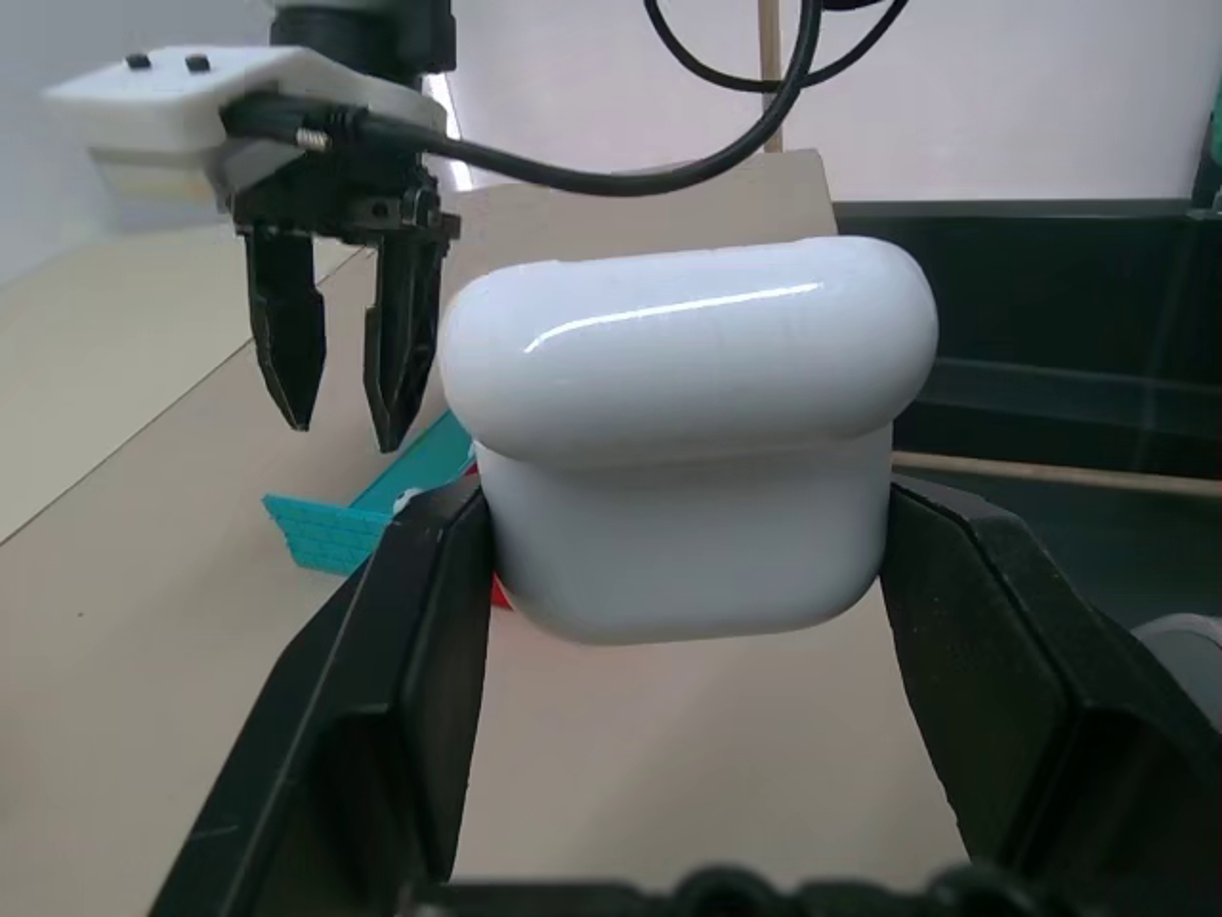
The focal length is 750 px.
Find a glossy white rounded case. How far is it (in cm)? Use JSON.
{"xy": [676, 415], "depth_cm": 7.3}
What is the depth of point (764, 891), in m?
0.046
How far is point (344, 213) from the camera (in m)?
0.227
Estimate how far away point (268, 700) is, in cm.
6.2
